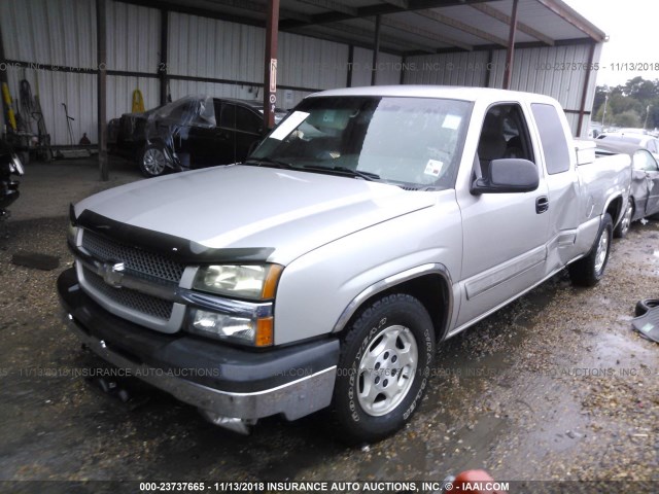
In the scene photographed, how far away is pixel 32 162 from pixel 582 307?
11.6 m

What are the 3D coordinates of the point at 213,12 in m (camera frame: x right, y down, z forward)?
(-3.24, -6.56, 14.91)

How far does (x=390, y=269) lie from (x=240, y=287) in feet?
2.45

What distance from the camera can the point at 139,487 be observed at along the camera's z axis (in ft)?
7.92

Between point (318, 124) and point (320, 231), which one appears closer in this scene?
point (320, 231)

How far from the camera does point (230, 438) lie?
2.81 metres

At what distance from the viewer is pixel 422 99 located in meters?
3.47

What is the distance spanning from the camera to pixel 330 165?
11.1 feet

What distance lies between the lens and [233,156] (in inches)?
420

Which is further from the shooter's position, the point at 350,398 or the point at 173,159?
the point at 173,159

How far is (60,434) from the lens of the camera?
9.11 feet

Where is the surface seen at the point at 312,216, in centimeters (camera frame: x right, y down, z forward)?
(-8, -14, 248)

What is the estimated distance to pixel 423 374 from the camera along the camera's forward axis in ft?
9.58

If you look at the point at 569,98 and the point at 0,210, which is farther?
the point at 569,98

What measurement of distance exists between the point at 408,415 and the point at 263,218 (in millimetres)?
1338

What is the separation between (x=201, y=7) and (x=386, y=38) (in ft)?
22.0

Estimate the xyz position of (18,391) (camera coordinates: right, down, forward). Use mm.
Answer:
(-1843, 856, 3152)

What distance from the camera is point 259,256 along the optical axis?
214 centimetres

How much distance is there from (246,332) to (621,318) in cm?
401

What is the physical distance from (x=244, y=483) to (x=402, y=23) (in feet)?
48.5

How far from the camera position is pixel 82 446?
8.82ft

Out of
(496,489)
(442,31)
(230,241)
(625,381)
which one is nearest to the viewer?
(496,489)

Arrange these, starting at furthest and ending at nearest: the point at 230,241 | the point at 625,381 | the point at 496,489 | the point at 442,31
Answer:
the point at 442,31
the point at 625,381
the point at 230,241
the point at 496,489
